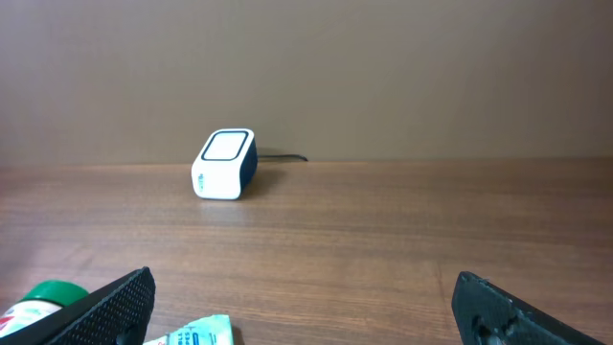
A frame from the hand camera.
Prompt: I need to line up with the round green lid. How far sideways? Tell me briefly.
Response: About 8.6 in left, I think.

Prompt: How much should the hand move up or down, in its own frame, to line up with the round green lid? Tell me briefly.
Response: Offset is 5.6 in down.

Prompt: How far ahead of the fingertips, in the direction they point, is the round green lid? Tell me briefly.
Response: 5.2 in in the pointing direction.

